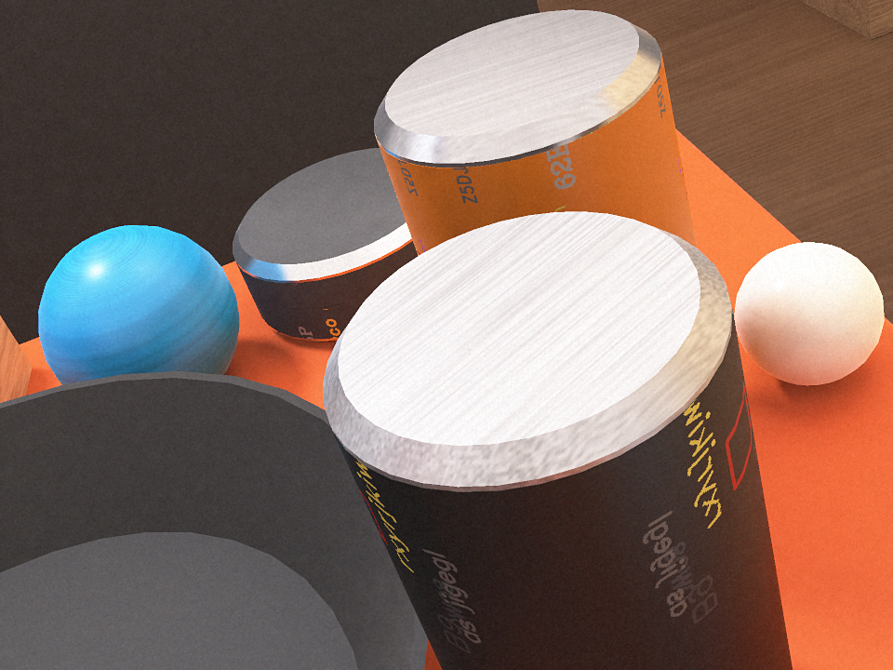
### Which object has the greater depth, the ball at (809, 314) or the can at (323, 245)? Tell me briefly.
The can is further.

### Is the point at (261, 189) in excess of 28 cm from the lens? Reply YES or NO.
YES

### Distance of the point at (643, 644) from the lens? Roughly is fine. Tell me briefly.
18 cm from the camera.

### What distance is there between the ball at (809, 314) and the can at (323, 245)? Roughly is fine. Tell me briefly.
Roughly 17 cm.

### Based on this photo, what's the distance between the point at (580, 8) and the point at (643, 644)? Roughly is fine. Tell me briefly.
It's about 279 cm.

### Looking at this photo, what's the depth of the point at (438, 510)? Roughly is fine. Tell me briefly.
I'd estimate 16 cm.

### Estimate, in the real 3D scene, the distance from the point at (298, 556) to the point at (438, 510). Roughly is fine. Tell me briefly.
About 16 cm apart.

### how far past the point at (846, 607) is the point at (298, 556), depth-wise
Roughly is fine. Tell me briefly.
5 cm.

